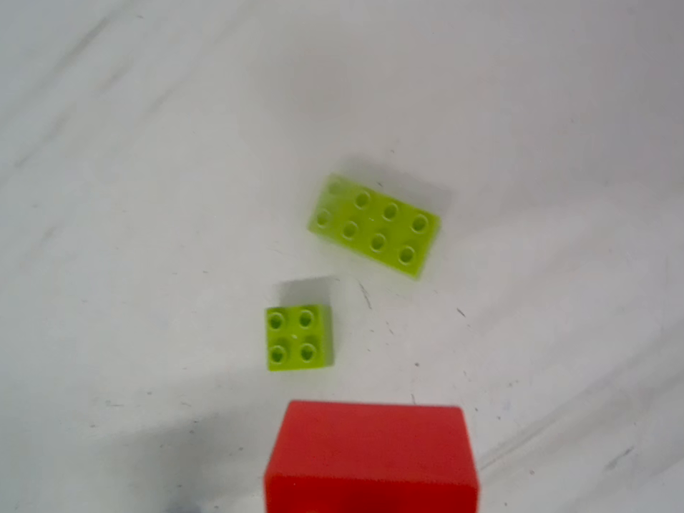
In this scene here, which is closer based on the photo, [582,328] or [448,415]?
[448,415]

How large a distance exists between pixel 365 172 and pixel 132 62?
0.174 meters

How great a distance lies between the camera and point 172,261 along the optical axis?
0.300 metres

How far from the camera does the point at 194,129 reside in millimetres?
311

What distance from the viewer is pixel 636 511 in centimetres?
21.8

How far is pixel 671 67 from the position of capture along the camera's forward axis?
248mm

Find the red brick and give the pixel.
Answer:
(373, 456)

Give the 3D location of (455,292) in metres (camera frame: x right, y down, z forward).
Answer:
(0.062, 0.019, 0.255)

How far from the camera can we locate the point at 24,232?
0.330m

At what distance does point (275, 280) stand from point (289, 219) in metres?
0.035

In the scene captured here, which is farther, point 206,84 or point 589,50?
point 206,84

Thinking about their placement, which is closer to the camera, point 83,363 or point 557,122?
point 557,122

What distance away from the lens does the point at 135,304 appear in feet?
0.991

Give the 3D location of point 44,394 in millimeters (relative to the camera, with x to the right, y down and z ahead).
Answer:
(-185, 82, 307)

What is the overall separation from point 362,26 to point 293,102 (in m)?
0.058

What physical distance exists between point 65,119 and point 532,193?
11.87 inches

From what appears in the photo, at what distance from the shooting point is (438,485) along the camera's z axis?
2.85 inches

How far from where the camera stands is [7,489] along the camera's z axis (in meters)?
0.302
